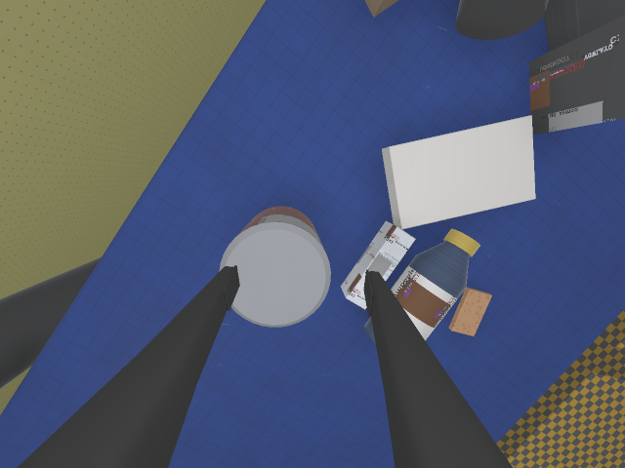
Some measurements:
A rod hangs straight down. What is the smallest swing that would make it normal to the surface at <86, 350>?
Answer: about 0 deg
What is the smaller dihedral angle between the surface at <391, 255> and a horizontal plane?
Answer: about 0 deg
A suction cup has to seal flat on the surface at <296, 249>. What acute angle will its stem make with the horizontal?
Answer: about 90 deg
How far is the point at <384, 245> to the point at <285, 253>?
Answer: about 12 cm
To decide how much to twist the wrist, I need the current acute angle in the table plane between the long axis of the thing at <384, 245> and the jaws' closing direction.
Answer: about 58 deg
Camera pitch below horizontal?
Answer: about 78 deg
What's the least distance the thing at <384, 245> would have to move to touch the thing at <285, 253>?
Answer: about 4 cm
